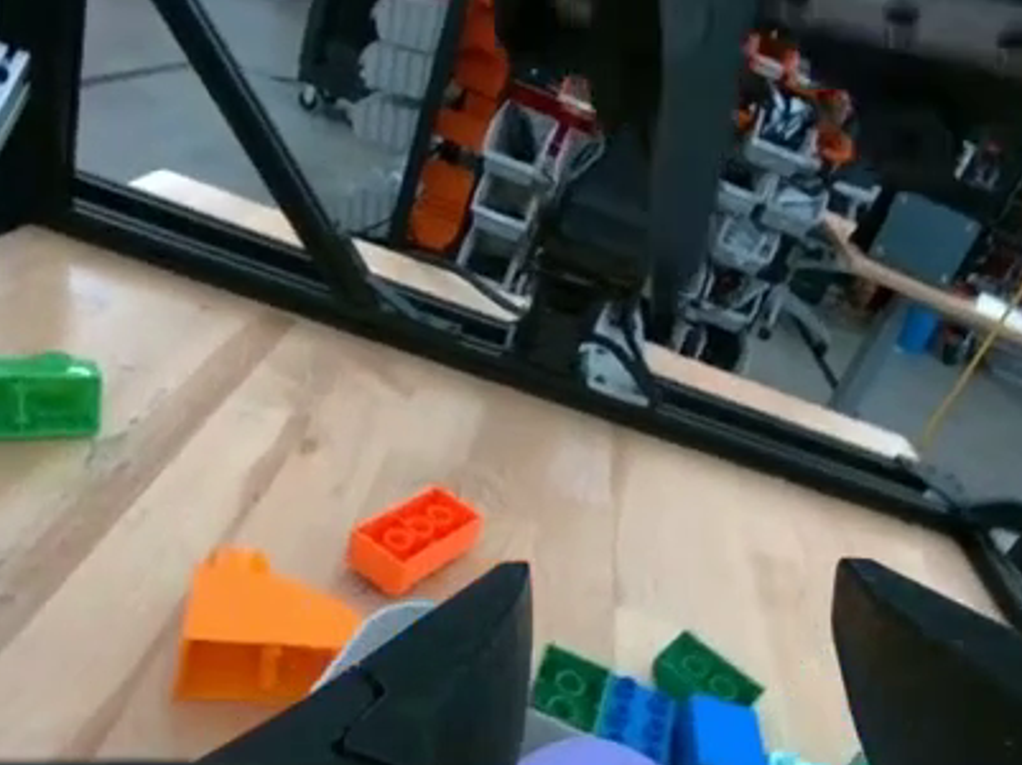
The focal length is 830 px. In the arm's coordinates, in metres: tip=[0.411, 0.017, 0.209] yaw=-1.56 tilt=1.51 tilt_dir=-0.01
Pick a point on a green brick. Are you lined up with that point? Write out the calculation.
Green brick: at (694, 671)
Going straight down, the gripper lands: below the image
Offset right in the image ≈ 0.096 m
Offset up in the image ≈ 0.216 m
Image right, in the arm's axes = (cos(yaw), sin(yaw)) = (cos(-1.56), sin(-1.56)) = (0.011, -1.000)
Image up, in the arm's axes = (-sin(yaw), cos(yaw)) = (1.000, 0.011)
Move = offset right × image right + offset up × image up = 0.096 × (0.011, -1.000) + 0.216 × (1.000, 0.011) = (0.217, -0.094) m
New position = tip + move = (0.411, 0.017) + (0.217, -0.094) = (0.628, -0.077) m
Length of the move = √(0.217² + (-0.094)²) = 0.236 m
Lined up (within 0.02 m)? 0.236 ≥ 0.02, so no
